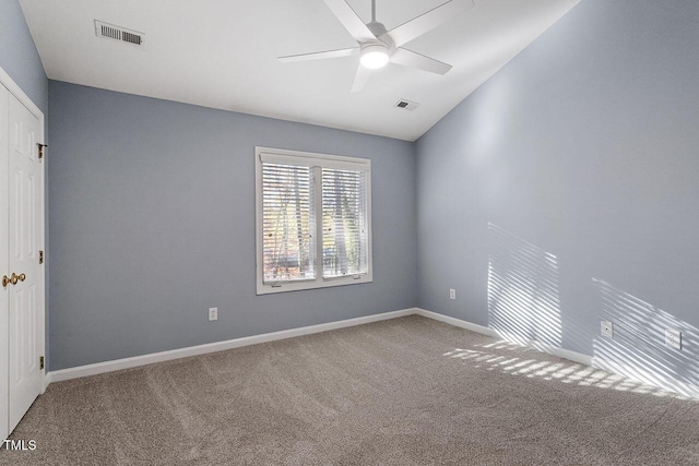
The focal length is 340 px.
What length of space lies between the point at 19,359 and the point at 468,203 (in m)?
4.33

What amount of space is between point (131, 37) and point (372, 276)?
3.53 meters

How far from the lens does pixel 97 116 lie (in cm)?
306

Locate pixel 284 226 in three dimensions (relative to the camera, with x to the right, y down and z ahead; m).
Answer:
(-0.76, -0.08, 3.98)

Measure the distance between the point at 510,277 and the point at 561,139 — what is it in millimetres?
1487

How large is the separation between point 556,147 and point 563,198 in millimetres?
493

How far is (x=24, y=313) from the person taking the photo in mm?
2348

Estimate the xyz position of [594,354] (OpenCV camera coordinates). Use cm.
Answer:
(216, 107, 301)

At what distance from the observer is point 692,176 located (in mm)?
2434

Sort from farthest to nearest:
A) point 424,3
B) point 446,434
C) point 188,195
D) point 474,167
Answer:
point 474,167 → point 188,195 → point 424,3 → point 446,434

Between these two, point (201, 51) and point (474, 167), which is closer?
point (201, 51)

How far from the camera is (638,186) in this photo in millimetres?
2721

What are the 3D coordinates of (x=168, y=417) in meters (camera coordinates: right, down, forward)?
(-1.20, 1.23, 2.28)

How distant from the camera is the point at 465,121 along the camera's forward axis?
425 cm

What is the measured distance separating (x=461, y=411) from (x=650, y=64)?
117 inches

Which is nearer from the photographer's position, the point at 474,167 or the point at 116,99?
the point at 116,99

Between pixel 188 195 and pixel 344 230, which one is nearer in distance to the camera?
pixel 188 195

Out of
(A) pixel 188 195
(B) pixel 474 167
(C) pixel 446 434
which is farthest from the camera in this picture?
(B) pixel 474 167

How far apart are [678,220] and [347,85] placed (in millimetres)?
3027

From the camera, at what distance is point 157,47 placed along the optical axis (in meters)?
2.75

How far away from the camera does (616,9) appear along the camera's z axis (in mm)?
2811

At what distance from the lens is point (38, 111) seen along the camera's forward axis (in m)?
2.59

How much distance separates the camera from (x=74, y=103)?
297 centimetres
